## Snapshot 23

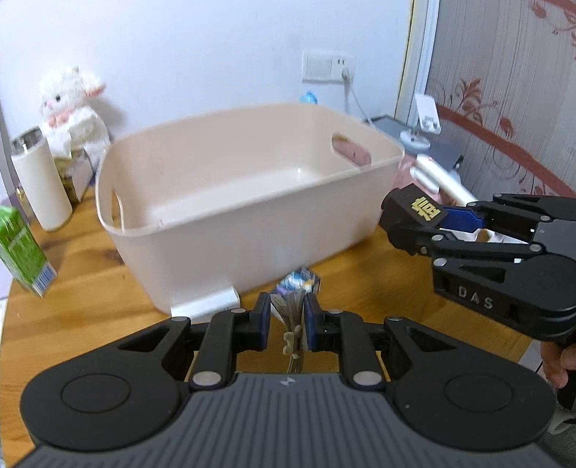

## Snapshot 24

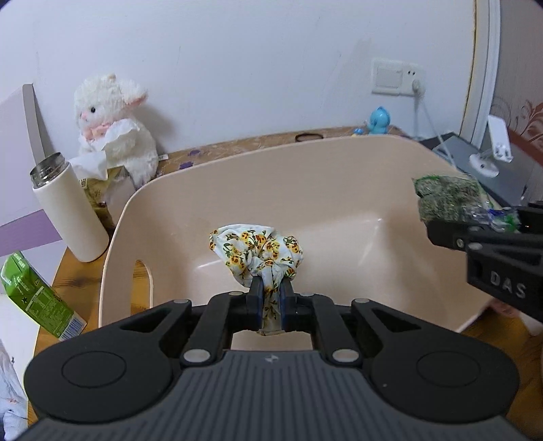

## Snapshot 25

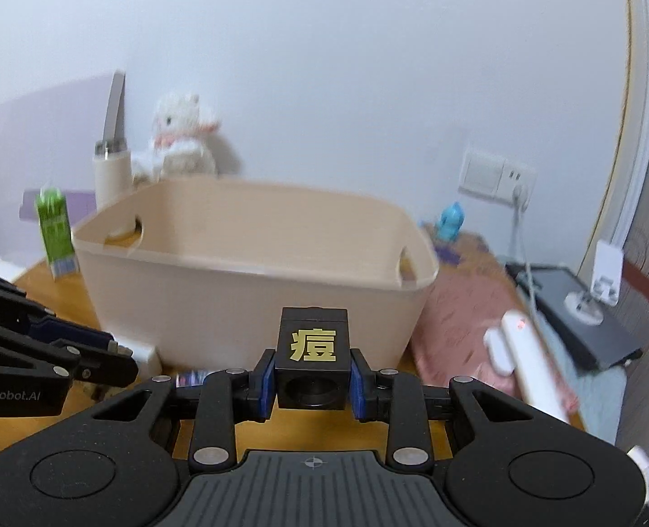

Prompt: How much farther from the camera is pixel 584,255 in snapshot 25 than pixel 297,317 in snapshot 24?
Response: 570 mm

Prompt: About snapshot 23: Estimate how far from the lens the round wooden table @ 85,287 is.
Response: About 244 mm

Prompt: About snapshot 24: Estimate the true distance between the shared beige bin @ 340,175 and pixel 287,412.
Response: About 252 mm

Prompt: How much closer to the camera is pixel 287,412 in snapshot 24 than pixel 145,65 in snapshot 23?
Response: 411 mm

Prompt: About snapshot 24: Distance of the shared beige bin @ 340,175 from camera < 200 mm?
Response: No

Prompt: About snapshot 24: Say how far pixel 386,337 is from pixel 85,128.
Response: About 489 mm

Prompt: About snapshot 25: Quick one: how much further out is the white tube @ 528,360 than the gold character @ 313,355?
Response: About 100 mm

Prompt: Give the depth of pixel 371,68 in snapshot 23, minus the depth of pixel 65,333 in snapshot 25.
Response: 544 mm

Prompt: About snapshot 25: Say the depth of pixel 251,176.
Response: About 698 mm

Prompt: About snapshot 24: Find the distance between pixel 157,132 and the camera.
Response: About 483 mm

